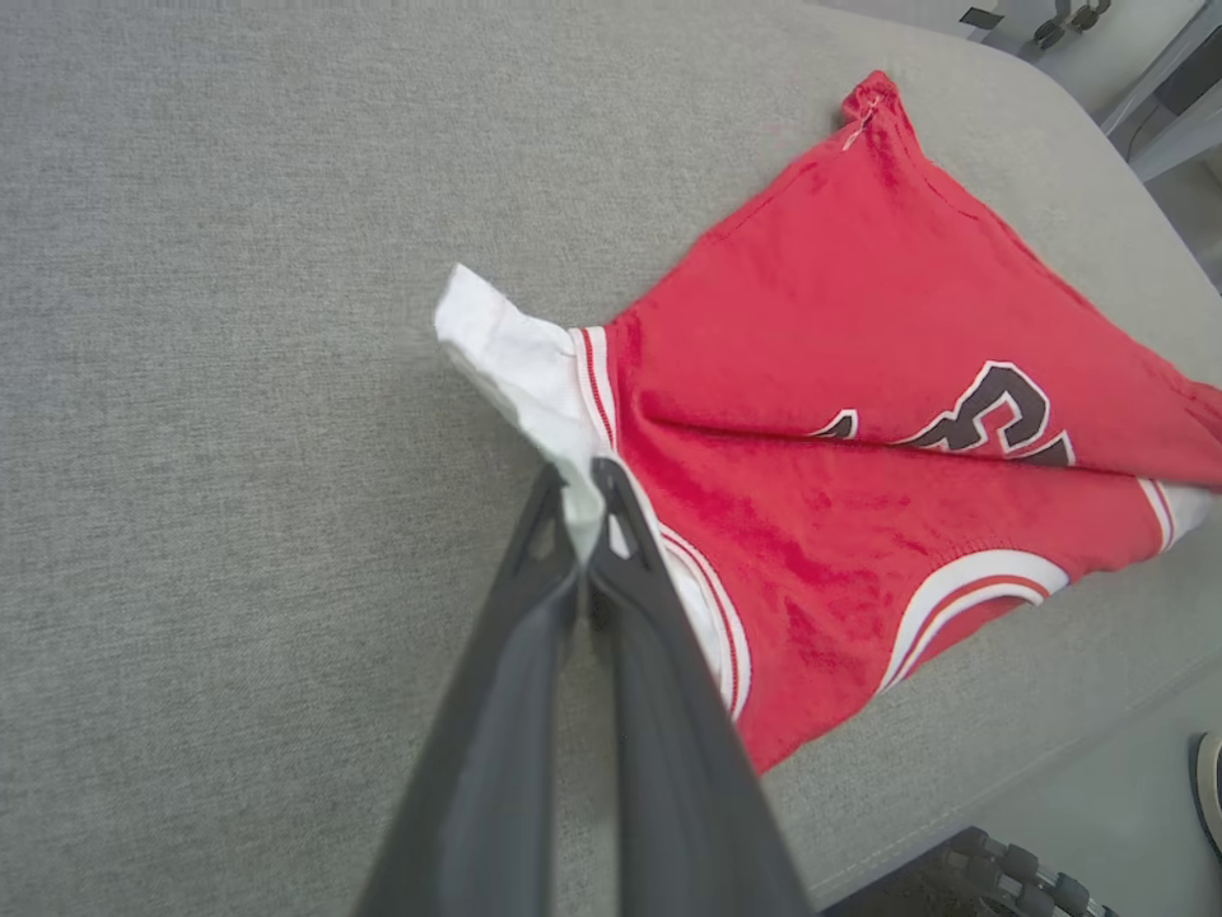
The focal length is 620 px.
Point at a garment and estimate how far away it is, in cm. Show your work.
Location: (910, 447)
Edge pixels: (765, 191), (988, 619)
Size in pixels = √((988 − 765)² + (619 − 191)²) = 483 px
True size ≈ 20.4 cm
Depth = focal length × true size / size in pixels = 620 × 20.4 / 483 = 26.2 cm
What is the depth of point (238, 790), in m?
0.16
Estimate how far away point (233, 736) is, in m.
0.16
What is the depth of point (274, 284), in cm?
20.5
